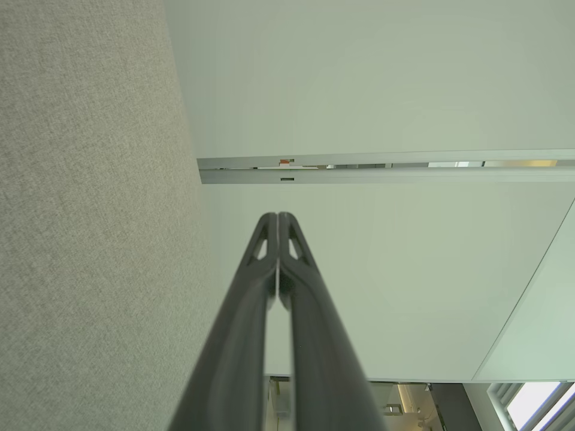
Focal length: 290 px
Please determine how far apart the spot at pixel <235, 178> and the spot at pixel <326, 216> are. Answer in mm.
I'd say 266 millimeters.

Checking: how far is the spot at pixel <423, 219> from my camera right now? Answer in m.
Around 0.798 meters.

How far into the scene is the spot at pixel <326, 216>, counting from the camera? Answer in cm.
The spot at pixel <326, 216> sits about 79.8 centimeters away.

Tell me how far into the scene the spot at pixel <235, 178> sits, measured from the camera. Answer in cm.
The spot at pixel <235, 178> sits about 74.9 centimeters away.

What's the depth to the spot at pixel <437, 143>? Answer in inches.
I'd say 26.8 inches.

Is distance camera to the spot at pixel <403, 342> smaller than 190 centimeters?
yes

